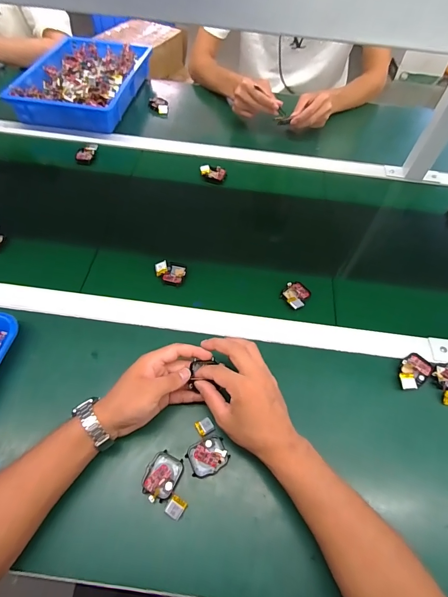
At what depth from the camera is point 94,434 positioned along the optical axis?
1.187 feet

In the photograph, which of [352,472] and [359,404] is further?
[359,404]

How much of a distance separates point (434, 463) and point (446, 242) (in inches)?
18.26

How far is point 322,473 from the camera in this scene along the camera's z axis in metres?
0.347

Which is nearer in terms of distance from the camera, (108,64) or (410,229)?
(410,229)

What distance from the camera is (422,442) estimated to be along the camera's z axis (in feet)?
1.422

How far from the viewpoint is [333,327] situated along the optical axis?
52.0 centimetres

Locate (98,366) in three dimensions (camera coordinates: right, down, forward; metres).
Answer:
(-0.176, 0.095, 0.469)

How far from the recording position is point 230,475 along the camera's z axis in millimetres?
397

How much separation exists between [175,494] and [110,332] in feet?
0.761

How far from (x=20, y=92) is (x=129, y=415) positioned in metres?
0.748

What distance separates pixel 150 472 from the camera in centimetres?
38.9

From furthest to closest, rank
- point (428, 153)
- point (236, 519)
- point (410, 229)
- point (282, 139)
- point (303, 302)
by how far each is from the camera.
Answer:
point (282, 139) → point (410, 229) → point (428, 153) → point (303, 302) → point (236, 519)

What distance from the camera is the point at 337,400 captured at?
46.2cm

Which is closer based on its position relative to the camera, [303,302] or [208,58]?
[303,302]

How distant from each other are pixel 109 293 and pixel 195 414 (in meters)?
0.239

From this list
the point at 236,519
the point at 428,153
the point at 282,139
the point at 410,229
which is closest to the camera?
the point at 236,519

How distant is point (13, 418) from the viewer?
0.417 meters

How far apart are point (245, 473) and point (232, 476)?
0.017 m

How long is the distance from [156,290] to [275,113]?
509 mm

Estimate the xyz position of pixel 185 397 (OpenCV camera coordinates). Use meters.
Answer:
(-0.049, 0.126, 0.427)

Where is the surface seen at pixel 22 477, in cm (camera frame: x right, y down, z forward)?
(-20.1, 17.9, 33.3)

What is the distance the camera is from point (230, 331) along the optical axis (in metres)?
0.508
